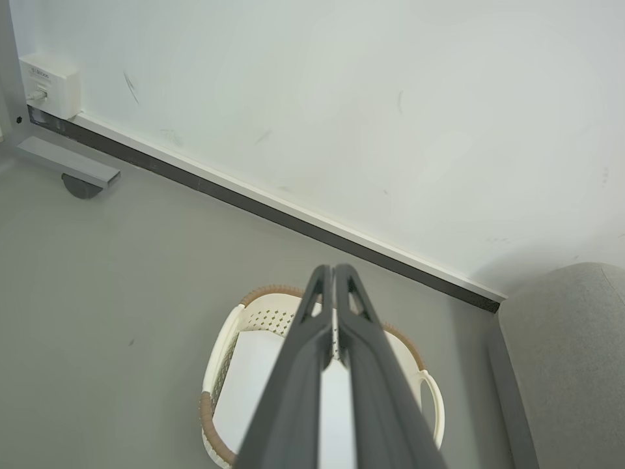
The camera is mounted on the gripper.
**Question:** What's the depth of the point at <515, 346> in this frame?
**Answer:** 0.604 m

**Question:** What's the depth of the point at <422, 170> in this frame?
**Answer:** 0.643 m

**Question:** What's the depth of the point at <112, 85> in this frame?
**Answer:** 0.638 m

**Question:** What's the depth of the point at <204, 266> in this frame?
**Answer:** 0.628 m

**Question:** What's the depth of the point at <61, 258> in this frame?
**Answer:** 0.536 m

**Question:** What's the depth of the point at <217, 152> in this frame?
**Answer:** 0.696 m

